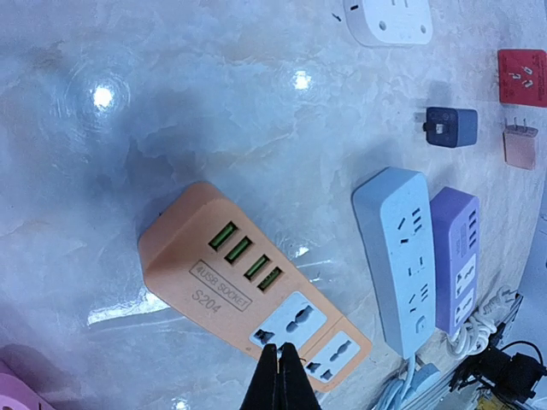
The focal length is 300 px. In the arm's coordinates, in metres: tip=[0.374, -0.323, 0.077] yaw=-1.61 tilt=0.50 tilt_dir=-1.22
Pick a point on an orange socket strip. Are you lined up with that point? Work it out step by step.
Orange socket strip: pixel (214, 266)
Going straight down, the gripper lands at: (238, 303)
Gap right in the image ≈ -0.009 m
Gap up in the image ≈ 0.021 m
Image right, in the arm's axes = (cos(yaw), sin(yaw)) = (cos(-1.61), sin(-1.61)) = (-0.039, -0.999)
Image up, in the arm's axes = (-sin(yaw), cos(yaw)) = (0.999, -0.039)
Move = gap right × image right + gap up × image up = -0.009 × (-0.039, -0.999) + 0.021 × (0.999, -0.039) = (0.021, 0.008) m
New position = tip + move = (0.374, -0.323) + (0.021, 0.008) = (0.395, -0.315) m
Distance to move = √(0.021² + 0.008²) = 0.022 m
Lined up (within 0.02 m)? 0.022 ≥ 0.02, so no
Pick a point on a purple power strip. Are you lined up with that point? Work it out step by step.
Purple power strip: pixel (455, 208)
Going straight down, the gripper lands at: (238, 303)
Gap right in the image ≈ 0.177 m
Gap up in the image ≈ 0.015 m
Image right, in the arm's axes = (cos(yaw), sin(yaw)) = (cos(-1.61), sin(-1.61)) = (-0.039, -0.999)
Image up, in the arm's axes = (-sin(yaw), cos(yaw)) = (0.999, -0.039)
Move = gap right × image right + gap up × image up = 0.177 × (-0.039, -0.999) + 0.015 × (0.999, -0.039) = (0.008, -0.177) m
New position = tip + move = (0.374, -0.323) + (0.008, -0.177) = (0.382, -0.500) m
Distance to move = √(0.008² + (-0.177)²) = 0.177 m
Lined up (within 0.02 m)? 0.177 ≥ 0.02, so no
